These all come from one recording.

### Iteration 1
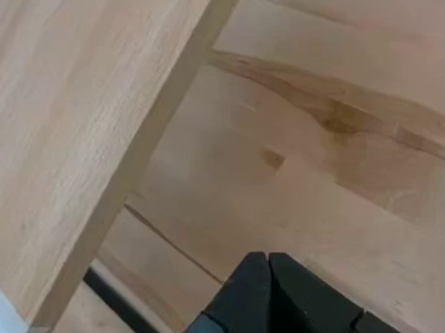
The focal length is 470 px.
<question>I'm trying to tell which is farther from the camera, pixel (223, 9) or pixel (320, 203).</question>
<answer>Pixel (320, 203) lies farther out.</answer>

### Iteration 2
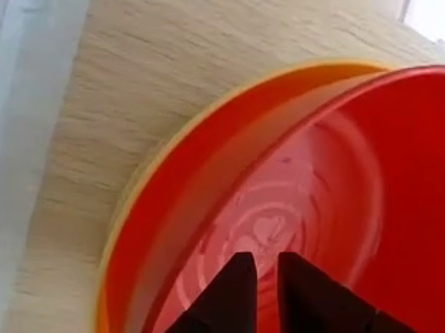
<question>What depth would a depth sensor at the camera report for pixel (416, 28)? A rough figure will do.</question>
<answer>Roughly 368 millimetres.</answer>
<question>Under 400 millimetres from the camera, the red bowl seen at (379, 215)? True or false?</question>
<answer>true</answer>
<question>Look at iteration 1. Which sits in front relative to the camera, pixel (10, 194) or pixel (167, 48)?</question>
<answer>Pixel (167, 48) is in front.</answer>
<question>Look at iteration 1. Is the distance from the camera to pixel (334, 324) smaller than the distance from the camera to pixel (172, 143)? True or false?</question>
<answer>true</answer>
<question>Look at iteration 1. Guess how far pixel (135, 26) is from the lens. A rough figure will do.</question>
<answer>About 166 millimetres from the camera.</answer>
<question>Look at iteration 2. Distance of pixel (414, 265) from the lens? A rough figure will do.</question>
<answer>I'd estimate 152 millimetres.</answer>
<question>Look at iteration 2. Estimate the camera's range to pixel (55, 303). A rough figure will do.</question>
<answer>Estimated at 135 millimetres.</answer>
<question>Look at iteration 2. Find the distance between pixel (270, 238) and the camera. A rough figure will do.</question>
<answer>It's about 147 millimetres away.</answer>
